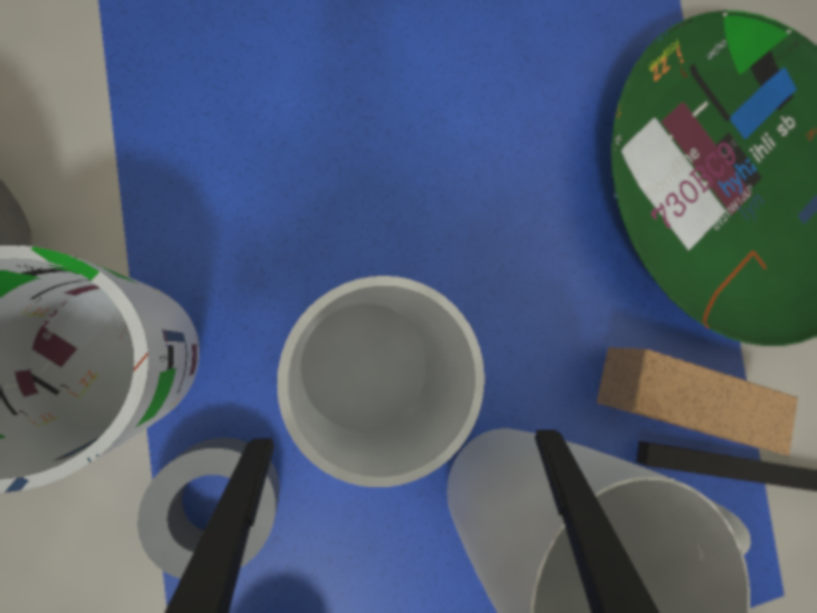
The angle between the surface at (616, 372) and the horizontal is 90 deg.
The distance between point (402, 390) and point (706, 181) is 23.1 centimeters.
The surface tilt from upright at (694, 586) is 1 deg.
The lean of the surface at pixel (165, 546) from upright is 89 deg.
